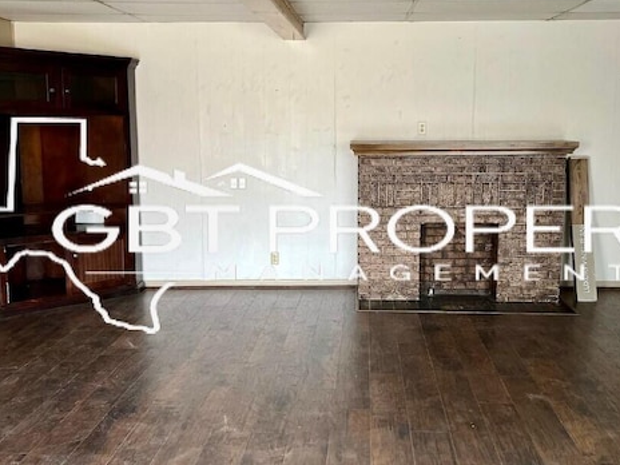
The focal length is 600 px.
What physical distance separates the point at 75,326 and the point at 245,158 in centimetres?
190

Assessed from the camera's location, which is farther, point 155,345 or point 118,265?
point 118,265

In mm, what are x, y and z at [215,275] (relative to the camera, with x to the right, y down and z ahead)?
(-842, 387, 5452)

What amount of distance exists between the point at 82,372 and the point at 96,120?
2322 millimetres

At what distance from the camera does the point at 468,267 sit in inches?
198

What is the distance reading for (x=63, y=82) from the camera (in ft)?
15.3

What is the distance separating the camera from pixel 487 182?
15.5 feet

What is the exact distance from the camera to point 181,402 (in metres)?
3.21

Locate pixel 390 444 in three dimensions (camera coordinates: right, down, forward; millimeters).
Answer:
(368, 957, 2738)

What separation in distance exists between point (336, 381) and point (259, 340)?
2.83 ft

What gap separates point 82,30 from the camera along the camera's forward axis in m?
5.09

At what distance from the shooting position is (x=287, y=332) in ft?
14.0

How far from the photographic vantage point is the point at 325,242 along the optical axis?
532cm

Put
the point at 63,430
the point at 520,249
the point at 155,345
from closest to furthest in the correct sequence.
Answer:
the point at 63,430 → the point at 155,345 → the point at 520,249

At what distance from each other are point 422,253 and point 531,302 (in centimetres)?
95

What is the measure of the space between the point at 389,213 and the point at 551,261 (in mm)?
1369

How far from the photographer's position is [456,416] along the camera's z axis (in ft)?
9.77

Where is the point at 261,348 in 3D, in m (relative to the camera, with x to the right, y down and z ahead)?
(-0.32, 0.75, 3.98)

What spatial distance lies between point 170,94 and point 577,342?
12.3 feet

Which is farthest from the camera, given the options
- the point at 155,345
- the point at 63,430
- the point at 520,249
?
the point at 520,249

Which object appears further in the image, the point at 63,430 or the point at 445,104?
the point at 445,104

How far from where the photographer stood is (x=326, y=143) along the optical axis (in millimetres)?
5147
